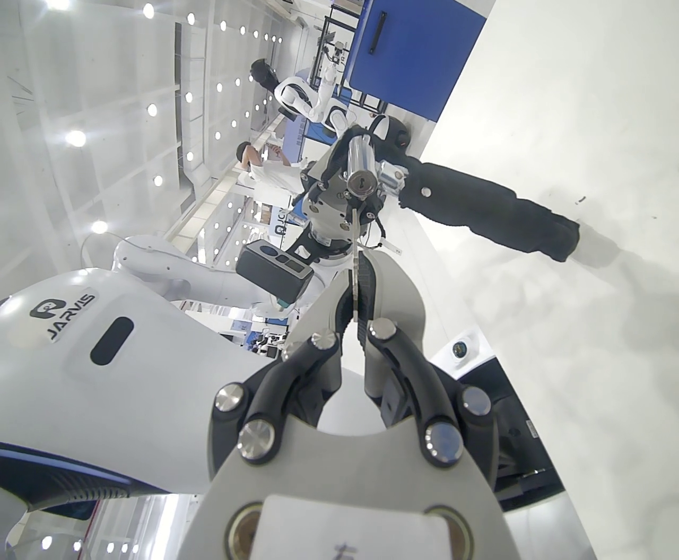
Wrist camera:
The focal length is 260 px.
Operator: Roughly how far is point [506, 370] from the keyhole at [361, 183] in the actual scene? Answer in mm. Roughly is fine.
Robot: approx 301 mm
Operator: i need the depth for point [112, 105]
Answer in mm. Roughly is fine.
Robot: Approximately 3295 mm.
Operator: Depth difference? point [169, 224] vs. the keyhole at [361, 183]. Answer in mm. Roughly is fine.
Robot: Close to 4883 mm.
Operator: From this vantage point, how far off is point [560, 430]? Answer in mm. Roughly is fine.
Robot: Estimated at 240 mm.
Operator: What depth would a depth sensor at the camera report for point [445, 76]? Answer in mm. Roughly is fine.
Robot: That's 1009 mm.
Operator: Estimate how far from the lens point [516, 353] is. Answer in mm. Roughly is fine.
Robot: Roughly 304 mm.
Operator: Point [445, 76] to point [516, 353], how far? Answer in mm. Roughly is fine.
Robot: I get 1149 mm.
Operator: Looking at this photo, what's the depth of point [506, 370]? Answer in mm. Roughly is fine.
Robot: I'd estimate 313 mm.
